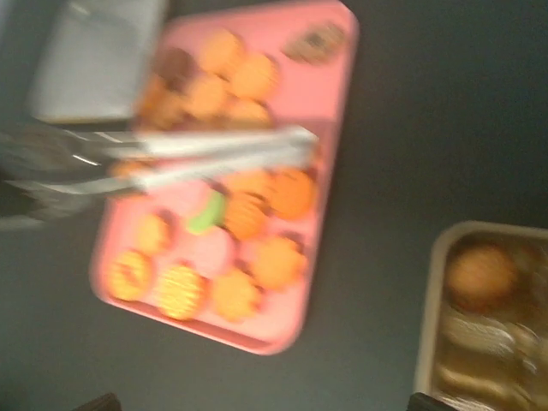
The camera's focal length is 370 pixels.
Query: What's the camera depth reading for point <387, 298>?
(A) 141 millimetres
(B) 263 millimetres
Result: (B)
Query: Between point <387, 298> and point <308, 138>, how far is it?
(A) 70 millimetres
(B) 252 millimetres
(C) 133 millimetres
(D) 477 millimetres
Result: (C)
Query: Tell me the distance from the camera to point <396, 386>.
(A) 505 millimetres
(B) 1029 millimetres
(C) 2097 millimetres
(D) 248 millimetres
Result: (D)
Query: Could you check which is nearer to the camera, point <112, 271> or point <136, 59>?
(A) point <112, 271>
(B) point <136, 59>
Result: (A)
Query: What is the distance between the camera and point <388, 106>?
(A) 296 millimetres
(B) 142 millimetres
Result: (A)
